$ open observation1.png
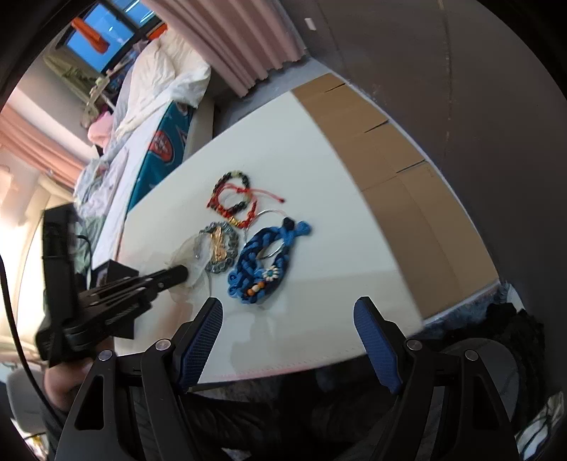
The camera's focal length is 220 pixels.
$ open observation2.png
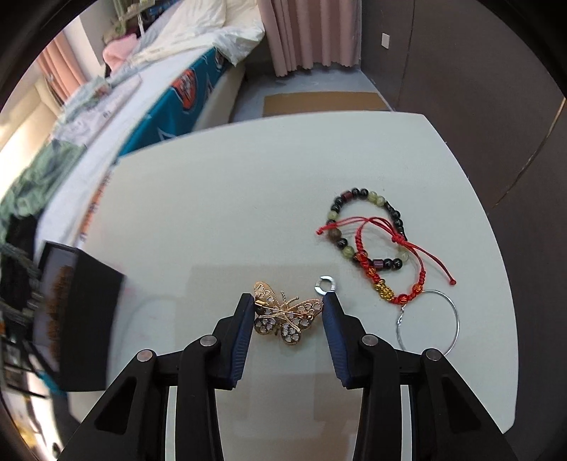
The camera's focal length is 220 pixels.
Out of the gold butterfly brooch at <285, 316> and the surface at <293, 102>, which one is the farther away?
The surface at <293, 102>
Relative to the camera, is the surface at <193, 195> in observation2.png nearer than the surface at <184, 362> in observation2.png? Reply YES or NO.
NO
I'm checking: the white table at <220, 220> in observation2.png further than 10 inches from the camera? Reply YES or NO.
NO
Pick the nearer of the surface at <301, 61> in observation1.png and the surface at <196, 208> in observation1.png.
The surface at <196, 208> in observation1.png
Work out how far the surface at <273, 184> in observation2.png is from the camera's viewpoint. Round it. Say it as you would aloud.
Seven inches
